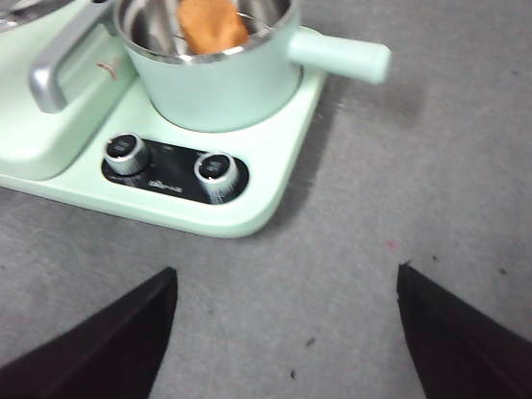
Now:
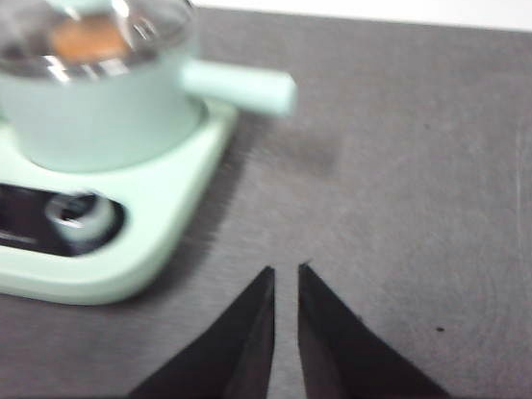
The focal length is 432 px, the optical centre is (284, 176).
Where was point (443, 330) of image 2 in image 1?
[505, 272]
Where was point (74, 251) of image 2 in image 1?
[213, 200]
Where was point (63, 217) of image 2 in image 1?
[206, 176]
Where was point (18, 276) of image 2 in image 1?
[176, 217]
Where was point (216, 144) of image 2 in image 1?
[314, 102]
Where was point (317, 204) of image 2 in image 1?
[401, 155]
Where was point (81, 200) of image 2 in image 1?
[215, 161]
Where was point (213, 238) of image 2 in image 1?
[311, 184]
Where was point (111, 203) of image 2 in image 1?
[236, 161]
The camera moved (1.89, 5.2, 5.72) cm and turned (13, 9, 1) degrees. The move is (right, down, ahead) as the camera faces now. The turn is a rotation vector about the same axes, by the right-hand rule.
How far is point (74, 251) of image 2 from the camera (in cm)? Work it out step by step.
Match in image 1: (213, 200)
Lens distortion: small
Corrected for the turn = (213, 200) rotated by (-13, -9, -1) degrees = (137, 307)
Shift in x = 137 − 74 = 63 px
Pixels from centre = 137 − 284 = -147 px
Depth = (focal length × move right − pixels from centre × move ahead) ÷ shift = (432 × 1.89 − (-147) × 5.72) ÷ 63 = (816.48 − (-840.84)) ÷ 63 = 1657.32 ÷ 63 = 26.3 cm
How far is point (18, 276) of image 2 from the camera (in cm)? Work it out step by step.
Match in image 1: (176, 217)
Lens distortion: small
Corrected for the turn = (176, 217) rotated by (-13, -9, -1) degrees = (94, 328)
Shift in x = 94 − 18 = 76 px
Pixels from centre = 94 − 284 = -190 px
Depth = (focal length × move right − pixels from centre × move ahead) ÷ shift = (432 × 1.89 − (-190) × 5.72) ÷ 76 = (816.48 − (-1086.8)) ÷ 76 = 1903.28 ÷ 76 = 25.0 cm
